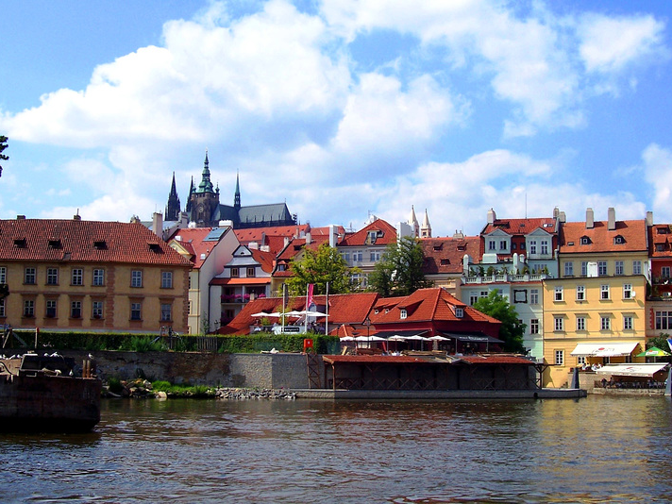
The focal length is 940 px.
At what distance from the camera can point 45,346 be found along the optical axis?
5630 cm

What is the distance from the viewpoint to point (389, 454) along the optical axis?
28.2m

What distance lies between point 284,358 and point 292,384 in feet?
5.80

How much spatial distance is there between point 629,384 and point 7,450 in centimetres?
5324

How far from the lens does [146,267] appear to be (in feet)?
228

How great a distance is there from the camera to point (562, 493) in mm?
21287

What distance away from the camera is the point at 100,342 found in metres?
60.6

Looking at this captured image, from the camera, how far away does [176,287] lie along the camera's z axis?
232ft

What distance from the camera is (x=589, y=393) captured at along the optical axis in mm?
69818

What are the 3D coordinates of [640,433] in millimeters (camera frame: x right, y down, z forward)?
(11524, 6880, 35649)

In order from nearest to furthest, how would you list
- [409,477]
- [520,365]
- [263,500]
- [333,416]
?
1. [263,500]
2. [409,477]
3. [333,416]
4. [520,365]

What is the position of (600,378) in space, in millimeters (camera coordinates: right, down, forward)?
(20240, 9708, 71957)

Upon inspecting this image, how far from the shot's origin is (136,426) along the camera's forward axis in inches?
1407

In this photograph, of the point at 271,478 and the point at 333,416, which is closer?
the point at 271,478

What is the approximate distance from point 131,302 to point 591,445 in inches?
1735

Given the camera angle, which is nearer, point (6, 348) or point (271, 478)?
point (271, 478)

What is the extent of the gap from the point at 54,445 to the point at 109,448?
5.49 feet

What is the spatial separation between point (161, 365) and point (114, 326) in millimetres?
9789

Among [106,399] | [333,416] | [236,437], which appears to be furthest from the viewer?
[106,399]

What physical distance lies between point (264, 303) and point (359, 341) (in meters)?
13.8

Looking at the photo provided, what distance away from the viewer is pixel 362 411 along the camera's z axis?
154ft

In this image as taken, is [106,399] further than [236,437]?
Yes

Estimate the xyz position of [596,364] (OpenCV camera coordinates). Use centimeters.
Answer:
(2172, 939, 7835)
